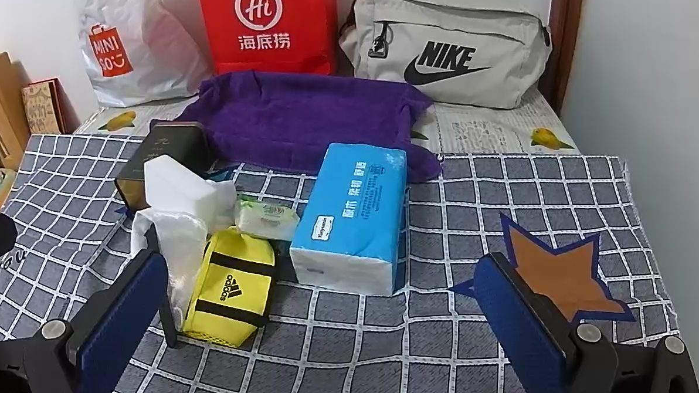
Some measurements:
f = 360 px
Q1. Let's figure out how wide the blue tissue pack is. Tell me briefly.
A1. Approximately 8.7 centimetres.

Q2. Not the pixel distance, the real one: how far is the blue tissue pack @ (344, 246) from the yellow fabric pouch @ (227, 307)? Tell me briefly.
A2. Roughly 11.3 centimetres.

